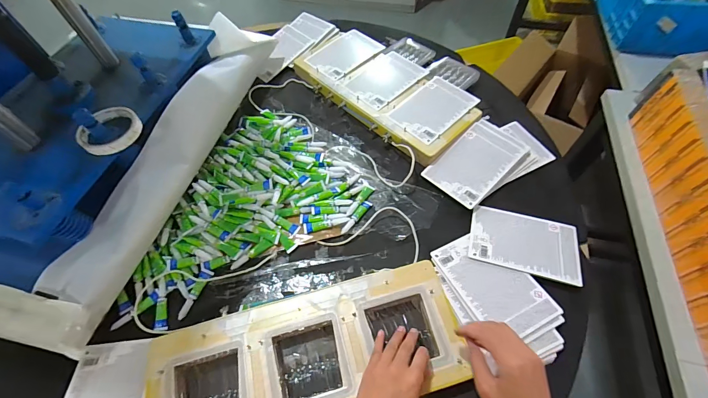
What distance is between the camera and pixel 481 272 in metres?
0.515

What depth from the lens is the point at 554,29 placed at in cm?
200.5

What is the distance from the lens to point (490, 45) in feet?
6.343

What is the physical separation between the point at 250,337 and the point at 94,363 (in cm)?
24.1

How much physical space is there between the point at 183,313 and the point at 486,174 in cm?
57.0

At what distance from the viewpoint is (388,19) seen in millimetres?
2234

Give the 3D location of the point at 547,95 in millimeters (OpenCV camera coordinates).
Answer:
(798, -426, 1343)

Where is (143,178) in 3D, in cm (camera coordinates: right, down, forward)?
(-34.9, -3.4, 54.2)

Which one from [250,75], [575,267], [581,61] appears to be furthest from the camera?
[581,61]

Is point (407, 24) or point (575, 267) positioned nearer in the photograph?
point (575, 267)

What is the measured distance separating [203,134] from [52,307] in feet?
1.115

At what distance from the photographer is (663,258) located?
53.1cm

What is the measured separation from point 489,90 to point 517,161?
9.01 inches

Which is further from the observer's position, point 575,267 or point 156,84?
point 156,84

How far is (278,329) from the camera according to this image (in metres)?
0.466

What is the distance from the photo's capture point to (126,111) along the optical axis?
1.766 feet

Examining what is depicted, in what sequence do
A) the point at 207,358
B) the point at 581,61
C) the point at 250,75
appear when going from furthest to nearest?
the point at 581,61 → the point at 250,75 → the point at 207,358

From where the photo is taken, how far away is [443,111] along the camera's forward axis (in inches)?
26.09

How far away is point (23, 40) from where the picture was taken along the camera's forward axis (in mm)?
478

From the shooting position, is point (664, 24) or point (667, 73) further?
point (664, 24)

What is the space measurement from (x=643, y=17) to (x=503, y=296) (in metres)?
0.742

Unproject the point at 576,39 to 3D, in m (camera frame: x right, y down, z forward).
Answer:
(0.941, -0.673, 1.380)

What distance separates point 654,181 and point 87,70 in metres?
1.073
